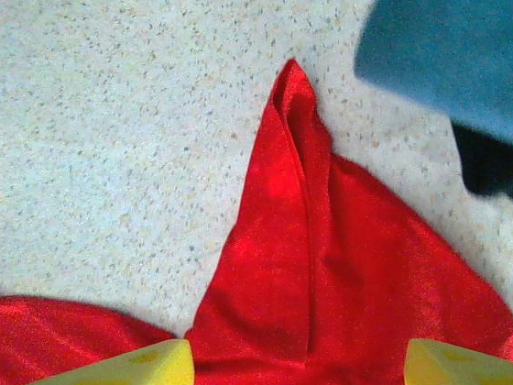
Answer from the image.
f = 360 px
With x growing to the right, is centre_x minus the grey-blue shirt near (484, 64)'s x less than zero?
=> Yes.
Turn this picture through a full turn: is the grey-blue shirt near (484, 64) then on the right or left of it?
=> Right.
